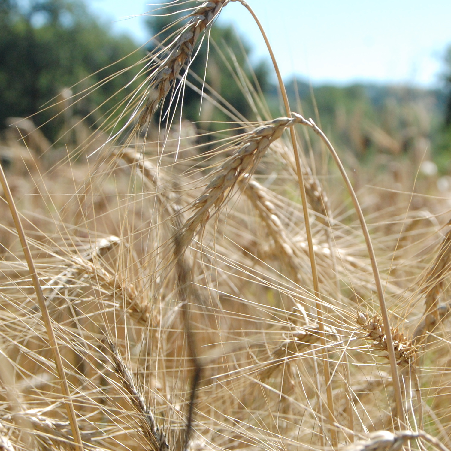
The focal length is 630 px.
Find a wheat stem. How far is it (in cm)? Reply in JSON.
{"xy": [373, 265], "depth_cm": 24.6}
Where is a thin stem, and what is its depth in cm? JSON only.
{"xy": [304, 208], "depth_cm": 29.0}
